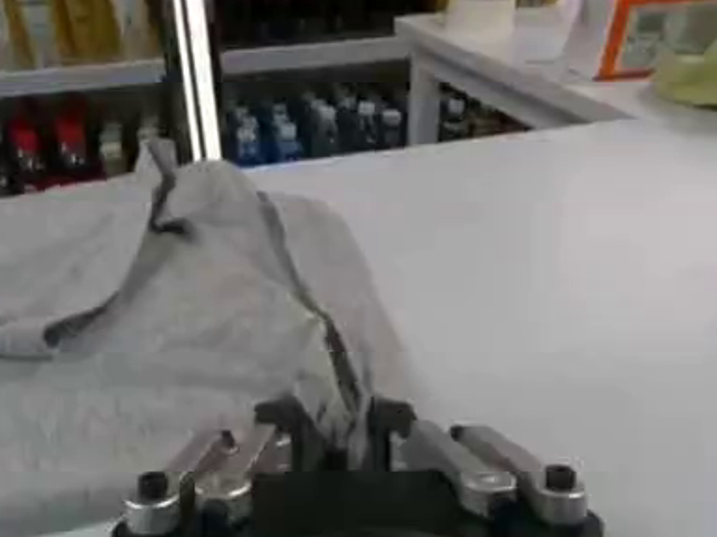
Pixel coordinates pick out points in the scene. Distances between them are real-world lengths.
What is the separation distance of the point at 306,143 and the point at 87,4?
18.38 inches

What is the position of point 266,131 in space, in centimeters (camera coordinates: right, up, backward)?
(-18.3, 26.8, -122.2)

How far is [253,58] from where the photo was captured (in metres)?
1.09

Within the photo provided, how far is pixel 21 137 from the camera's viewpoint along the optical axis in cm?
108.2

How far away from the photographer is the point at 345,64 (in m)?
1.21

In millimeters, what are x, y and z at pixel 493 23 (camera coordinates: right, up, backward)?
(201, 368, -955)

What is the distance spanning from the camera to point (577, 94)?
2.206ft

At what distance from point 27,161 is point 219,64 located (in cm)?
39.8

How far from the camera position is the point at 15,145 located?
1.09 metres

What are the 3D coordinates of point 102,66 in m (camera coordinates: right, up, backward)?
(-0.437, 0.343, -1.036)

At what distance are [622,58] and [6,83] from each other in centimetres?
92.3

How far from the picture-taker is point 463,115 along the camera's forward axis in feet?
4.32

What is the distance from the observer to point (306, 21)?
3.780ft

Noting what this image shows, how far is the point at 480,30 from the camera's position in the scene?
3.155ft

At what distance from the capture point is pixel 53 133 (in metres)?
1.11
